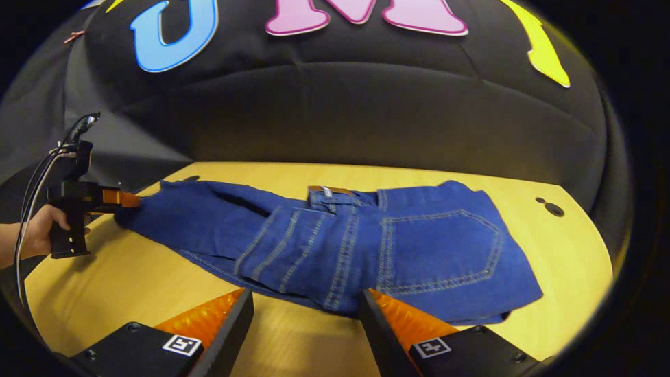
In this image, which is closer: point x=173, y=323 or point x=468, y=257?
point x=173, y=323
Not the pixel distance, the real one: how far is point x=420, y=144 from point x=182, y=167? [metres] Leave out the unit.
0.678
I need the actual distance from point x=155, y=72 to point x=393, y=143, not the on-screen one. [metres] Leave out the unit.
0.614
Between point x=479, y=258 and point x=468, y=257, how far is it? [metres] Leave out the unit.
0.012
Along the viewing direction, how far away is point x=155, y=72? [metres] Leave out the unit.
0.337
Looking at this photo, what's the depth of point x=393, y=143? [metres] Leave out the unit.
0.432
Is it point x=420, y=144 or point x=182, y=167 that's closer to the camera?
point x=420, y=144
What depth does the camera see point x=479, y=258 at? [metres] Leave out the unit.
0.159
